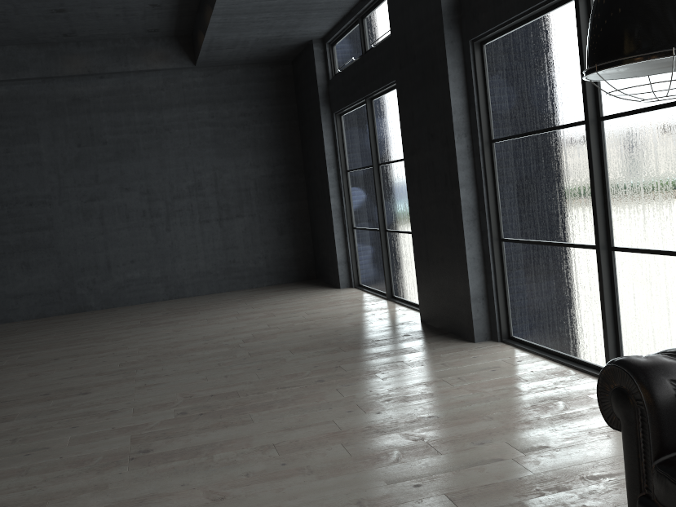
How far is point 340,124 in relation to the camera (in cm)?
1090

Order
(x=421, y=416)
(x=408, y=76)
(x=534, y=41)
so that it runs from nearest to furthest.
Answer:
(x=421, y=416) → (x=534, y=41) → (x=408, y=76)

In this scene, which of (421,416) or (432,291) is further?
(432,291)

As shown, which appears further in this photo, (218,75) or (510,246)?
(218,75)

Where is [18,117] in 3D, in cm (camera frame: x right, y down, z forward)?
(-509, -216, 1138)

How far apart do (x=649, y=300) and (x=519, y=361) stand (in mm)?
1412

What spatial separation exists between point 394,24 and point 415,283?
3010 mm

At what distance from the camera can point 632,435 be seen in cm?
262

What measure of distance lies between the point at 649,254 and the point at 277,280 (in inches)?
338

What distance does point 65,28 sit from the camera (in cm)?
1052

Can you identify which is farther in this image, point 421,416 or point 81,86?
point 81,86

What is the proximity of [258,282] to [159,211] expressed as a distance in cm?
207

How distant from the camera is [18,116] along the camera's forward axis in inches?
448

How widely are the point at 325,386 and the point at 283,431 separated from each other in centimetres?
101

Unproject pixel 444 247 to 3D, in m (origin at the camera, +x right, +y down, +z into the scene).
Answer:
(1.02, -0.06, 7.00)

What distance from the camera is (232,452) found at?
173 inches

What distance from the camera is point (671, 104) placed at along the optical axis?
4174 millimetres

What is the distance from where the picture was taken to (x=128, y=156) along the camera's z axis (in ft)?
38.8

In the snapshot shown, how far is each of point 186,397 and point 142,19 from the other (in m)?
6.80

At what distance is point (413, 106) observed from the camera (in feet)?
23.9

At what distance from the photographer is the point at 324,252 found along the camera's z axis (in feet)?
39.0

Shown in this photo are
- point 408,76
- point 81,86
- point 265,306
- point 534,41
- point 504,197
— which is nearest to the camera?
point 534,41

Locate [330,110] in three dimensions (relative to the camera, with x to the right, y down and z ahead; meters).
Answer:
(-0.11, -2.18, 10.98)
